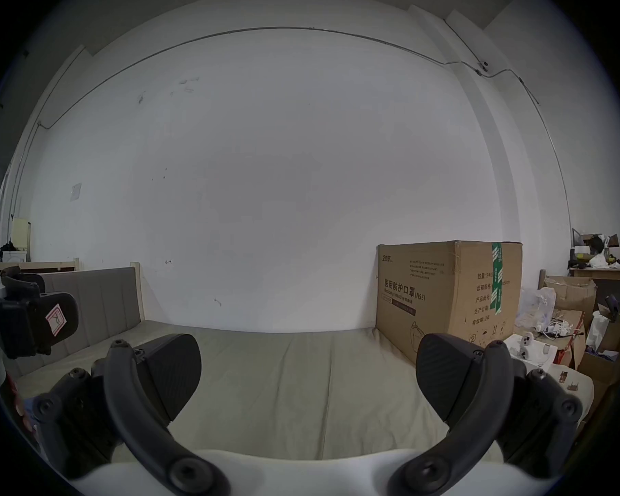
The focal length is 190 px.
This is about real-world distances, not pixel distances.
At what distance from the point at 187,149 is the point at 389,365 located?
162.6 centimetres

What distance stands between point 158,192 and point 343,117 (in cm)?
133.1

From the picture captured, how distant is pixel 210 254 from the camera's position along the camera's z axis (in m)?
1.019

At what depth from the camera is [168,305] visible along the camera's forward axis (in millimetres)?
979

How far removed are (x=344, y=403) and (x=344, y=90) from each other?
1.757 meters

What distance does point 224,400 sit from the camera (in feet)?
1.424

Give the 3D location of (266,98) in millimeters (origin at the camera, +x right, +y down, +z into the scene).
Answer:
(-297, -1034, 1057)

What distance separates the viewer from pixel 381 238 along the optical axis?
111.4 centimetres

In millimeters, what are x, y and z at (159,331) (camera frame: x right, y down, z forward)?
(-857, 481, 819)

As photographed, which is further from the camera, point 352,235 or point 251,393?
point 352,235

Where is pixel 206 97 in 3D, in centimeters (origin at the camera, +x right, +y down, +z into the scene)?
(-76.6, -111.8, 101.4)

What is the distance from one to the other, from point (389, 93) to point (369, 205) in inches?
39.31

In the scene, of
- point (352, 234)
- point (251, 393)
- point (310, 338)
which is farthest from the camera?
point (352, 234)

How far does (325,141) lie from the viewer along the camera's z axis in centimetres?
108.8

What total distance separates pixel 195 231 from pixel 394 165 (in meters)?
1.313

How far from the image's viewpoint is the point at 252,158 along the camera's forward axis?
1.048 metres

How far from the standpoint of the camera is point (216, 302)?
101.4 cm

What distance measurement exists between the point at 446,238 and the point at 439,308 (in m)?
0.826

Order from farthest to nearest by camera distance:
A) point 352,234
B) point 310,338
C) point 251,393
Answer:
point 352,234, point 310,338, point 251,393

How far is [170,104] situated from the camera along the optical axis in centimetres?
98.0

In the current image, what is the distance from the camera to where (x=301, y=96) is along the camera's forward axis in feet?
3.534

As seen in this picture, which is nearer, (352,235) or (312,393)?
(312,393)

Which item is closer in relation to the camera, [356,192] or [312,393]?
[312,393]
